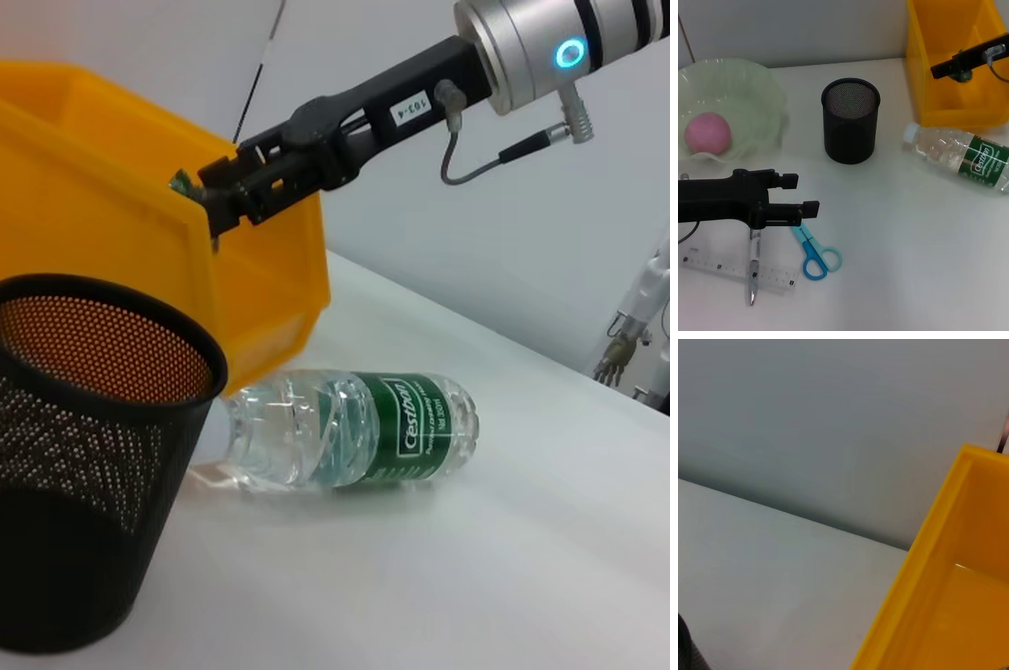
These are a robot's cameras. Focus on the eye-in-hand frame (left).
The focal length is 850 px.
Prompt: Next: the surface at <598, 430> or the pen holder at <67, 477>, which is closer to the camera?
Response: the pen holder at <67, 477>

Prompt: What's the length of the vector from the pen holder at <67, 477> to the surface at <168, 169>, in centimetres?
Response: 31.3 cm

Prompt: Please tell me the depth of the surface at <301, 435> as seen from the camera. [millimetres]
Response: 409 mm

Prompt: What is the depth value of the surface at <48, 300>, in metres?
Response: 0.310 m

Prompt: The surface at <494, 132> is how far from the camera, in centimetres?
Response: 78.7 cm

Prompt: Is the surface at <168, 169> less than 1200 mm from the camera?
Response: yes

